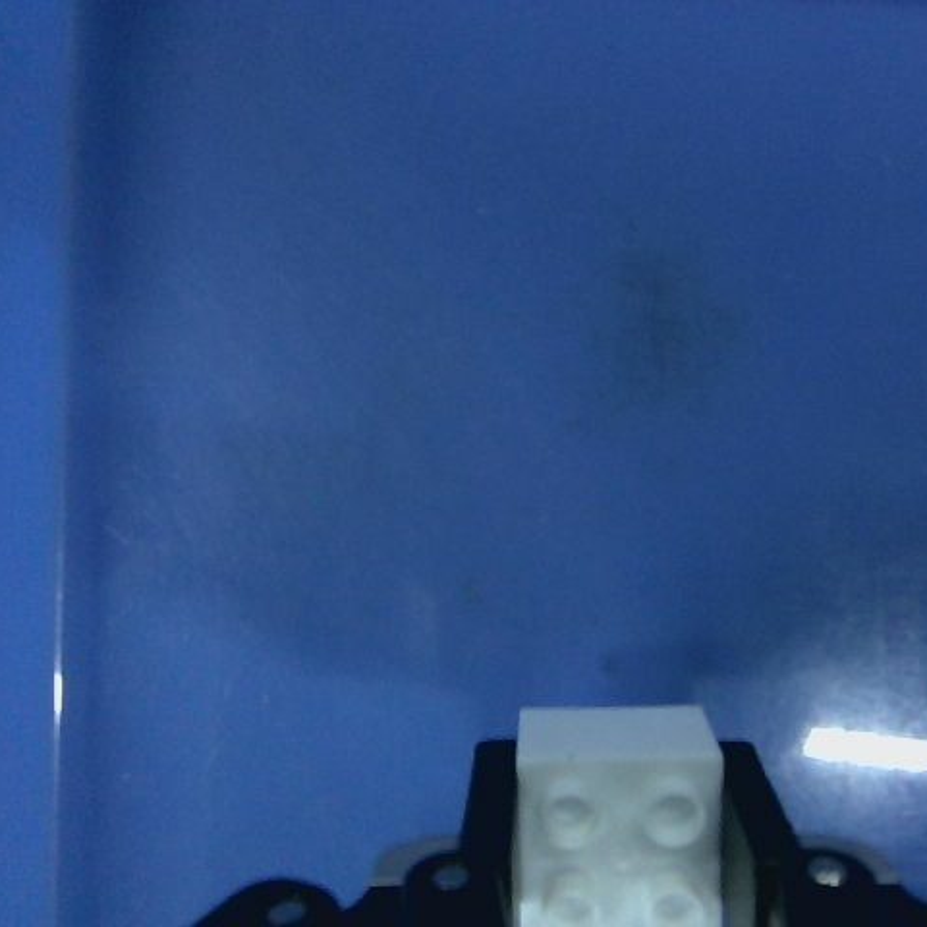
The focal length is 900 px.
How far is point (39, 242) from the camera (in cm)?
16.5
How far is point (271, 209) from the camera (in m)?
0.167
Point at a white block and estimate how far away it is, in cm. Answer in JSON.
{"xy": [618, 783], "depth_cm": 13.7}
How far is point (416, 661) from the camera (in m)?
0.175
